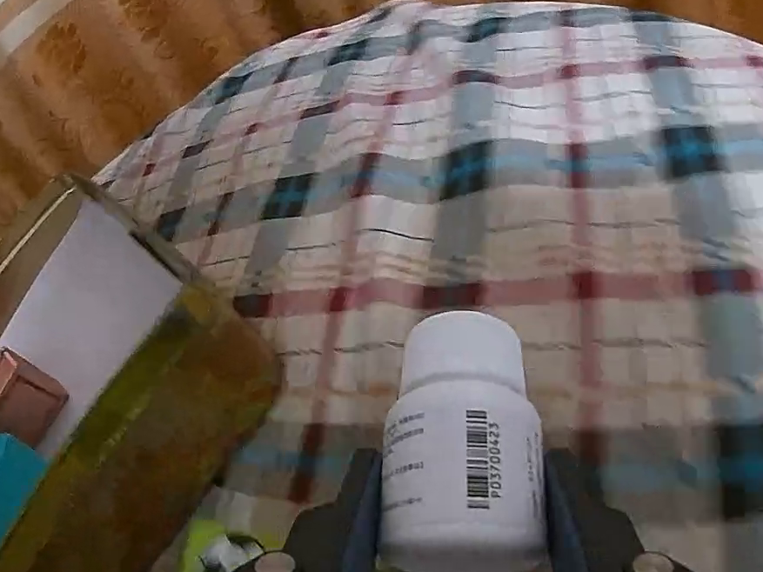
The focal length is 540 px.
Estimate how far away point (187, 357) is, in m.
0.131
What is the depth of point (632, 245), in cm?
15.3
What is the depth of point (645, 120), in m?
0.177
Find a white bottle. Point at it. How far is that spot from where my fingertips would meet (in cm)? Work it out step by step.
Where the fingertips would meet: pixel (461, 473), depth ≈ 12.9 cm
White bottle: pixel (464, 455), depth ≈ 10.2 cm
Ahead = object depth - fingertip depth = 10.2 - 12.9 = -2.7 cm
Right of the fingertips ≈ 0.0 cm
Down from the fingertips ≈ -1.2 cm
Distance = √(ahead² + right² + down²) = √((-2.7)² + 0.0² + (-1.2)²) = 3.0 cm
